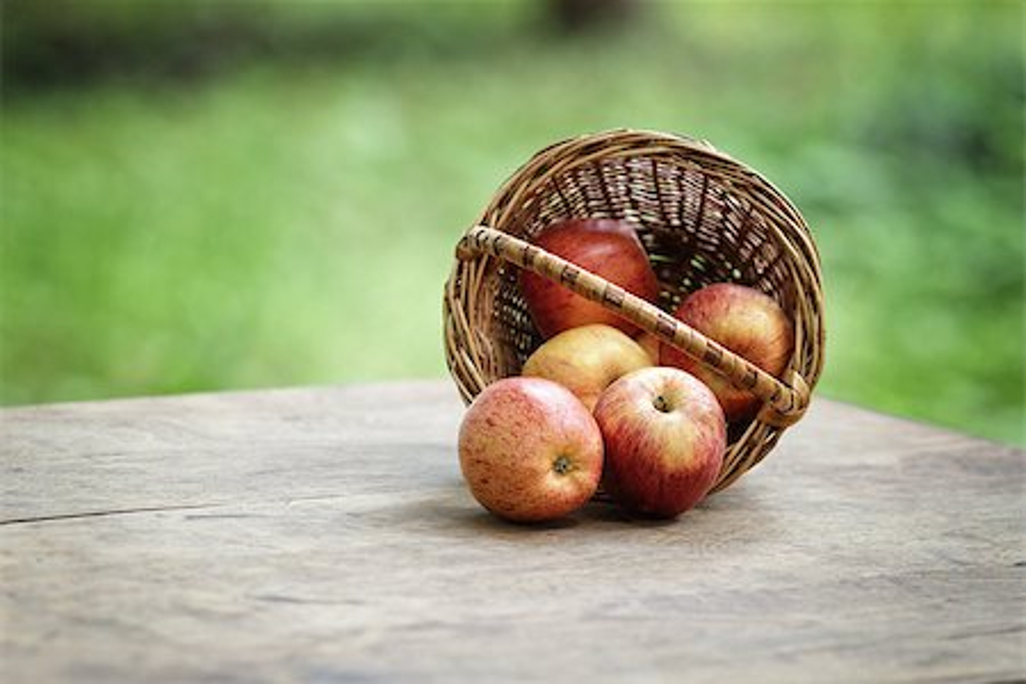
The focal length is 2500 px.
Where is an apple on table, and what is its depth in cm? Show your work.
Position in the image: (660, 441)
Edges: (657, 368), (664, 516)
Span in pixels = sqrt((664 - 657)**2 + (516 - 368)**2) = 148 px
True span ~ 7.1 cm
Distance from the camera = focal length * true span / span in pixels = 2500 * 7.1 / 148 = 119.9 cm
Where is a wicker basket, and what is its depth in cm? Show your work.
Position in the image: (680, 249)
Edges: (461, 240), (821, 290)
Span in pixels = sqrt((821 - 461)**2 + (290 - 240)**2) = 363 px
True span ~ 18.8 cm
Distance from the camera = focal length * true span / span in pixels = 2500 * 18.8 / 363 = 129.5 cm
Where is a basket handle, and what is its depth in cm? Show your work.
Position in the image: (644, 318)
Edges: (470, 231), (808, 404)
Span in pixels = sqrt((808 - 470)**2 + (404 - 231)**2) = 380 px
True span ~ 18.4 cm
Distance from the camera = focal length * true span / span in pixels = 2500 * 18.4 / 380 = 121.1 cm
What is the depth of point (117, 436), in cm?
136.9
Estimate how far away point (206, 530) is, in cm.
117.9
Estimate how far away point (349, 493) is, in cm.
125.7
